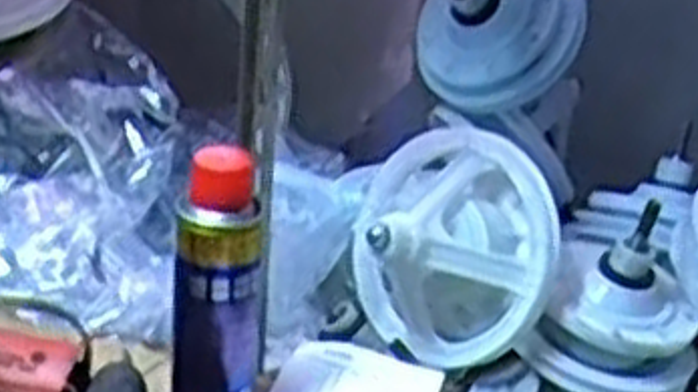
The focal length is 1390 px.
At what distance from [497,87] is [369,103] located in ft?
1.001

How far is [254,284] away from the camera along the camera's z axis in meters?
0.817

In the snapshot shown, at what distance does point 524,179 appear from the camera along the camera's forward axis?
946 mm

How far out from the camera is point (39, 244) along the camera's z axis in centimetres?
97.3

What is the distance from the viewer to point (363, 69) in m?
1.380

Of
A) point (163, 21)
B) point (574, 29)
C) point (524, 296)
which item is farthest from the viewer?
point (163, 21)

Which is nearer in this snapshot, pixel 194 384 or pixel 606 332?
pixel 194 384

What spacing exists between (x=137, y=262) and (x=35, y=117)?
0.183 metres

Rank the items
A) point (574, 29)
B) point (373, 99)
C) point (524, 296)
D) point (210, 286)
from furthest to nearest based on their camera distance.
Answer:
point (373, 99)
point (574, 29)
point (524, 296)
point (210, 286)

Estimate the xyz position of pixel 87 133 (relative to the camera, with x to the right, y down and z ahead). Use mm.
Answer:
(-212, -51, 1145)

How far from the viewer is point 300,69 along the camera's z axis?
1372mm

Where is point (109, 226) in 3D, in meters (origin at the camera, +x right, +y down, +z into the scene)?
(-0.175, 0.022, 1.027)

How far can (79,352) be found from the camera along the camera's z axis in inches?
32.58

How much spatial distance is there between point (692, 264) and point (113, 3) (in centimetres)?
88.4

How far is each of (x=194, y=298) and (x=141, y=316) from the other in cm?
17.2

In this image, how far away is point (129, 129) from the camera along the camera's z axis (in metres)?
1.155

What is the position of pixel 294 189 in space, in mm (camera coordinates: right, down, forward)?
(-44, -5, 1129)

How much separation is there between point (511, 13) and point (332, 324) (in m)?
0.285

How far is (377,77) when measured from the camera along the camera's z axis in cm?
140.4

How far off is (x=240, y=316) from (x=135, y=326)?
0.153 metres

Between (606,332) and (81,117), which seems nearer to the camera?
(606,332)

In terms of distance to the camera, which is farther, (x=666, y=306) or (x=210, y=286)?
(x=666, y=306)

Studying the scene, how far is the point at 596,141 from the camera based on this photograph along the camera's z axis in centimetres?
115.6
